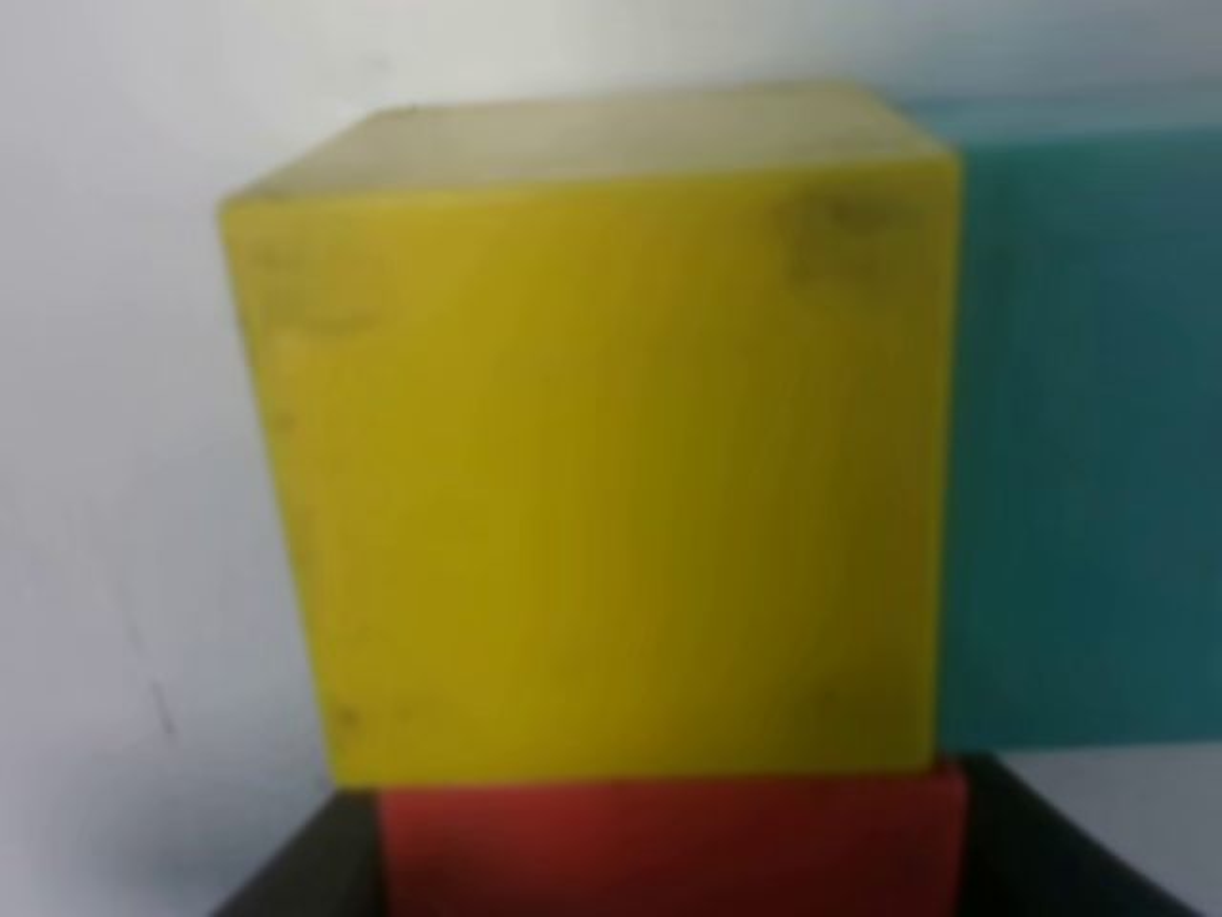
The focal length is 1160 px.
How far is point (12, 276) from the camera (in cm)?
11.1
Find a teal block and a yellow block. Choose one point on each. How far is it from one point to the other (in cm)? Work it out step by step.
Teal block: pixel (1083, 516), depth ≈ 7.6 cm
Yellow block: pixel (600, 362), depth ≈ 6.7 cm
Offset in the image plane ≈ 3.3 cm
Depth offset = 7.6 - 6.7 = 0.9 cm
Total distance = sqrt(offset in the image plane^2 + depth offset^2) = sqrt(3.3^2 + 0.9^2) = 3.4 cm
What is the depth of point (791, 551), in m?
0.07
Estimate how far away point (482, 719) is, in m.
0.08
